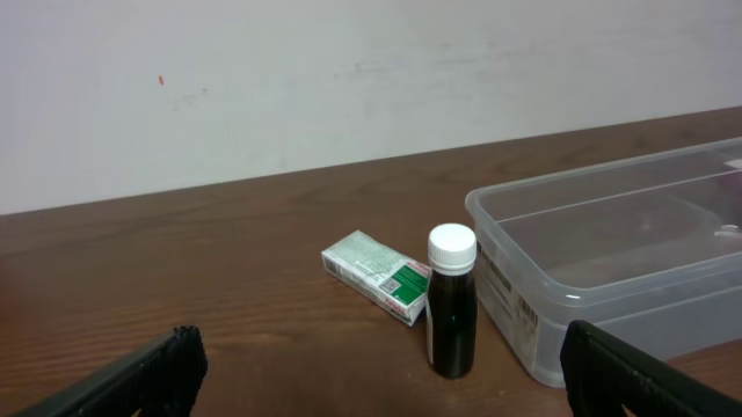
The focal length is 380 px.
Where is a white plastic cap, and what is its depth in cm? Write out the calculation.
Location: (452, 241)
Edge pixels: (452, 224), (452, 275)
Span in pixels = 275 - 224 = 51 px
True span: about 3.2 cm
Distance = focal length * true span / span in pixels = 380 * 3.2 / 51 = 23.8 cm
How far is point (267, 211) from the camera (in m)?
0.516
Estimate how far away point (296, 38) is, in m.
0.523
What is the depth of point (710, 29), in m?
0.602
